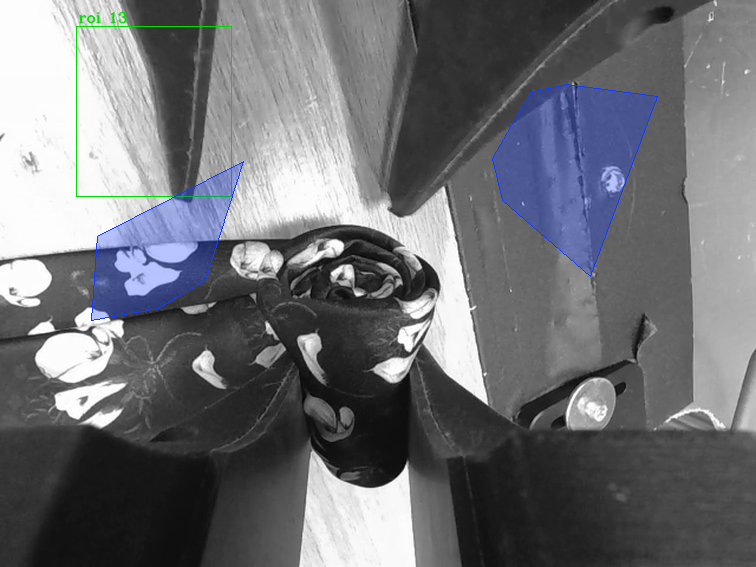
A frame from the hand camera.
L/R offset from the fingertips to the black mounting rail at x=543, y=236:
7.2 centimetres right
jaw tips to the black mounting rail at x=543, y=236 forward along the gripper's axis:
5.5 centimetres
